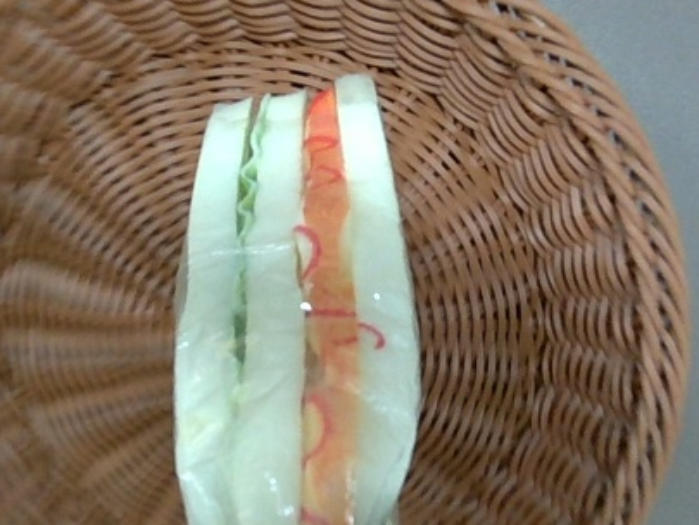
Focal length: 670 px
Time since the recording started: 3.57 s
**Based on this photo, what's the distance between the spot at pixel (277, 4) and the spot at pixel (228, 316)? Answer in millimeters. Digits only.**
131

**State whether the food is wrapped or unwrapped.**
Wrapped in clear plastic

**Please compute the straight-line distance between the pale triangular sandwich @ (295, 373) and the round reddish-brown wicker basket @ (0, 303). Answer in millimeters. Digits only.**
184

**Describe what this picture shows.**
A layered white-bread sandwich with green and orange-red fillings, in clear wrapping, sits in a brown wicker basket on a grey surface.

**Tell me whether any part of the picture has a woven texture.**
Yes, there is a woven texture in the picture.

**Work out how far the pale triangular sandwich @ (295, 373) is from the camera's viewpoint. Answer in millimeters. Digits only.**
138

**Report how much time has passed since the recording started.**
3.57 s

**From this vantage point, how far off is the round reddish-brown wicker basket @ (0, 303)? Answer in millimeters. Digits only.**
269

